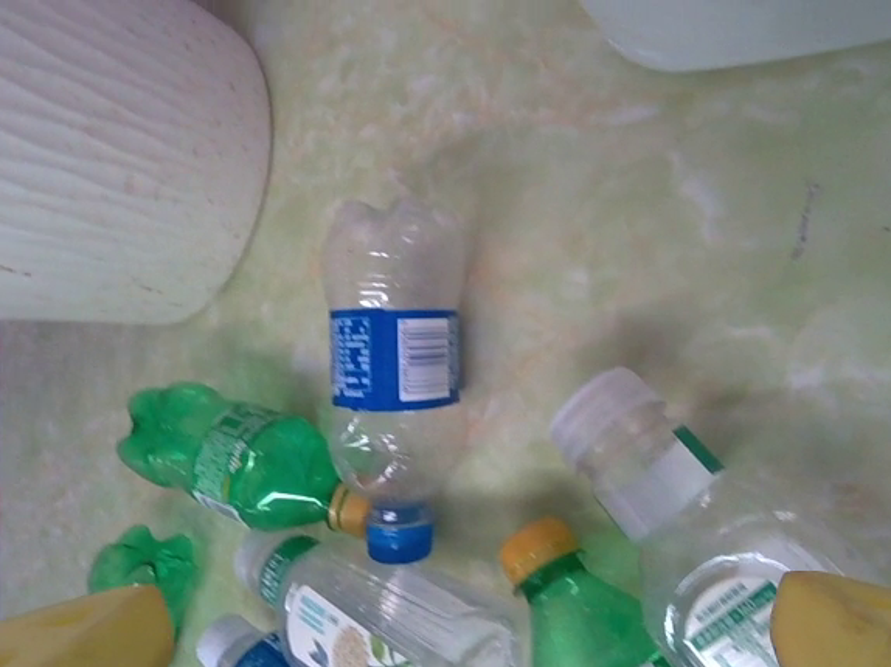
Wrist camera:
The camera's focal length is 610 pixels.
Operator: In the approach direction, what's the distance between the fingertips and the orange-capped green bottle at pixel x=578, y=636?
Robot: approximately 7.8 cm
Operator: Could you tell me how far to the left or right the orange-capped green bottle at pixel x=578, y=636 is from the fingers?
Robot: right 3.9 cm
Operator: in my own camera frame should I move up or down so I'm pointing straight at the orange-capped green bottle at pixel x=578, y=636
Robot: down
